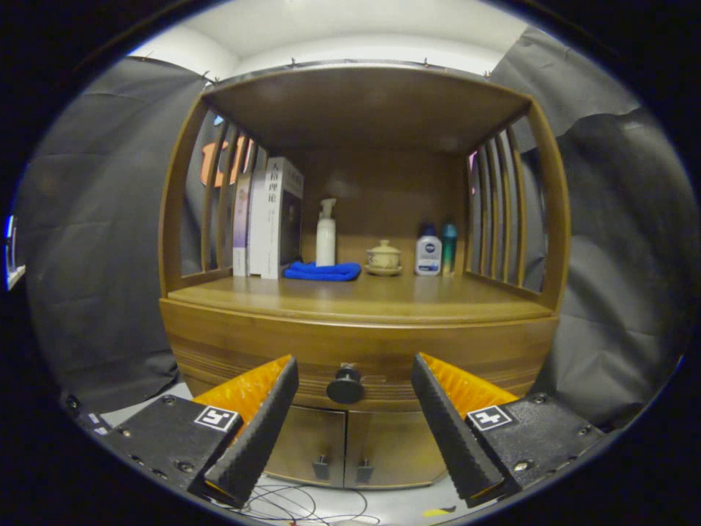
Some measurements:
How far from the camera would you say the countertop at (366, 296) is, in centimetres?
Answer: That's 33.8 centimetres.
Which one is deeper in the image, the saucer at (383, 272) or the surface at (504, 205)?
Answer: The saucer at (383, 272), I'd say.
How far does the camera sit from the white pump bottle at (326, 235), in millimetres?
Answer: About 580 millimetres from the camera.
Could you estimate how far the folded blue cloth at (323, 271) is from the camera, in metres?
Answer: Depth: 0.507 metres.
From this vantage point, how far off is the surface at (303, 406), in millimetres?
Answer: I'd say 250 millimetres.
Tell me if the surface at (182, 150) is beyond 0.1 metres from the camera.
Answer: Yes.
